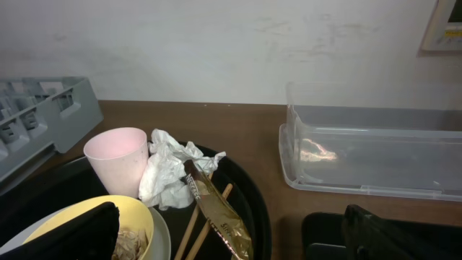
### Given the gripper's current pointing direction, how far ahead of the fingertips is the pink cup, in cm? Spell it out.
Twenty-two centimetres.

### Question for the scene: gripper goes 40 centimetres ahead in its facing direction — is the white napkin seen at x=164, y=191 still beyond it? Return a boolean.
False

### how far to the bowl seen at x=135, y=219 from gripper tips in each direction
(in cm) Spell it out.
Left by ten centimetres, down by thirteen centimetres and forward by twelve centimetres.

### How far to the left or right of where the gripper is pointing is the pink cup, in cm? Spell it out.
Left by sixteen centimetres.

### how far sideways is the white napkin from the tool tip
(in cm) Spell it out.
Left by nine centimetres.

